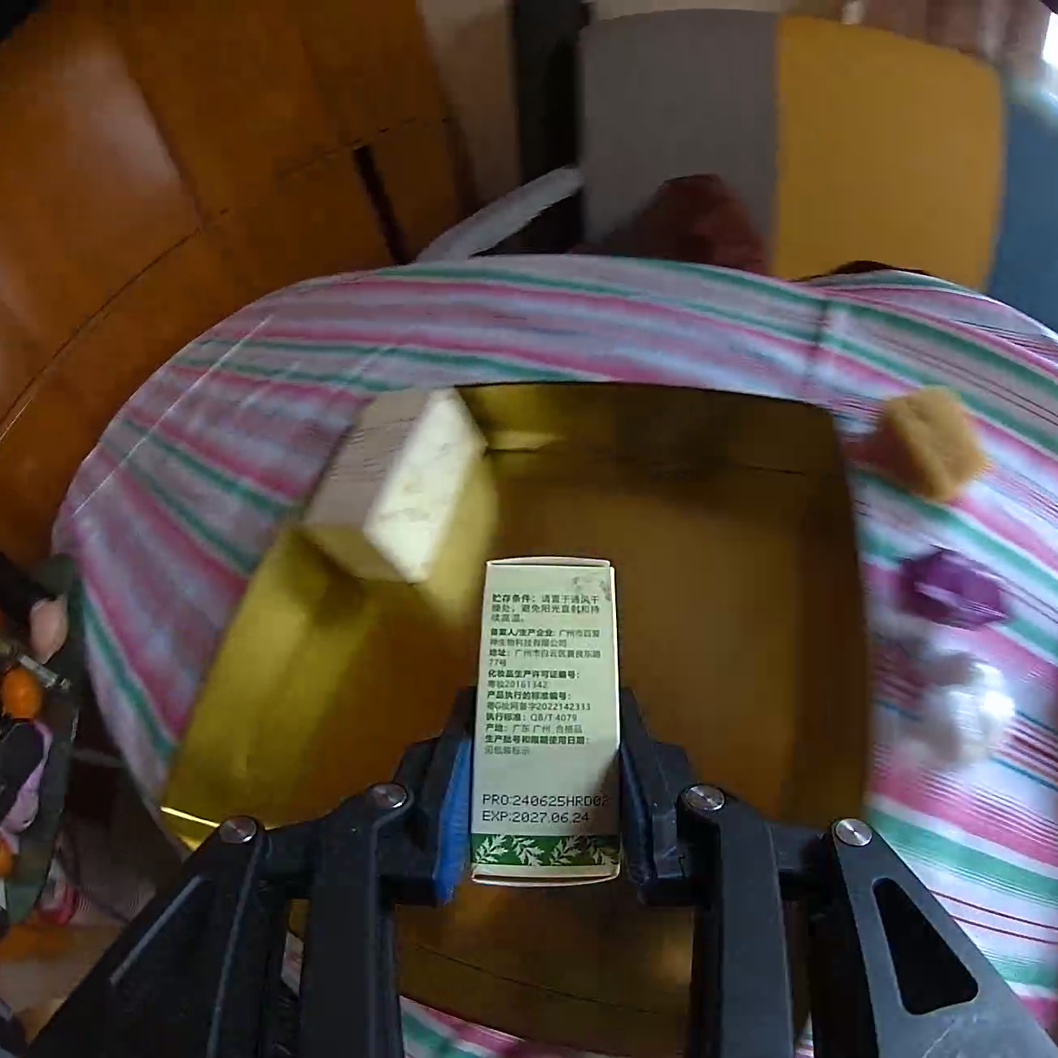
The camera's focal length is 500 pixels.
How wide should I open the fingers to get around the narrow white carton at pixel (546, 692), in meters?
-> 0.030 m.
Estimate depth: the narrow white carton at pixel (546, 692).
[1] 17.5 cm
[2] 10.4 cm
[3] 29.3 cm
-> [2]
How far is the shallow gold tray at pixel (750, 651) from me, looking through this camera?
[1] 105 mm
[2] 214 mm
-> [2]
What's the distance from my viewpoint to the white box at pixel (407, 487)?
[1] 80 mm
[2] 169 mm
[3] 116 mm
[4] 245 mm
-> [4]
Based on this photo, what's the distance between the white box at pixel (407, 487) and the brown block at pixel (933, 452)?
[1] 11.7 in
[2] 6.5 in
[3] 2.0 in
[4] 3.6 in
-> [1]
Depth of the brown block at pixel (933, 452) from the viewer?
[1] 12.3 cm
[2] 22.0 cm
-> [2]
